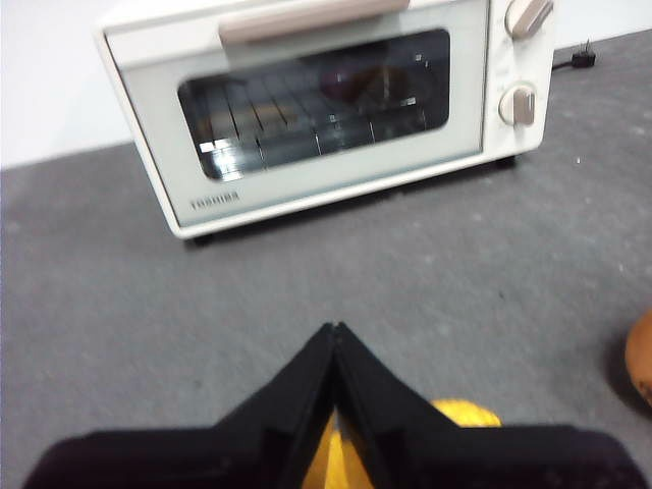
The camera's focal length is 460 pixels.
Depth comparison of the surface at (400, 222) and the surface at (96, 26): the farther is the surface at (400, 222).
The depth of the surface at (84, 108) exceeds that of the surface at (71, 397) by 384 mm.
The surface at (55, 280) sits 432 mm from the camera.
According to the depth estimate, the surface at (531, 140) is 453 mm from the camera.
